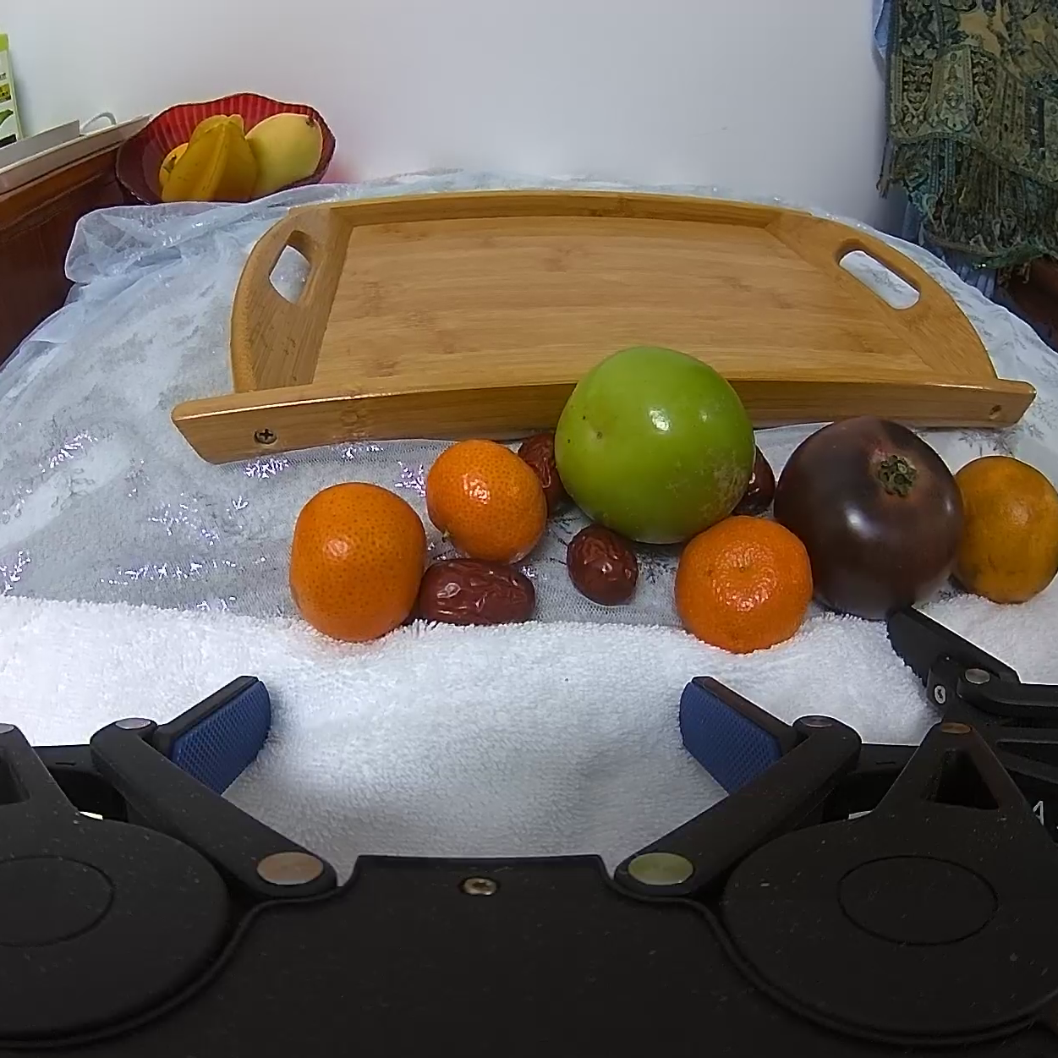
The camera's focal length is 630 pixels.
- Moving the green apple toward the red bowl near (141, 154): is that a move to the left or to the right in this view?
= left
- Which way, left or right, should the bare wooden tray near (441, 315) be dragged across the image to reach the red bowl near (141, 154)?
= left
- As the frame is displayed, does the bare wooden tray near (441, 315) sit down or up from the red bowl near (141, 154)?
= down
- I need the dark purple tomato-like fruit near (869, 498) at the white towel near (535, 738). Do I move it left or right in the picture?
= left
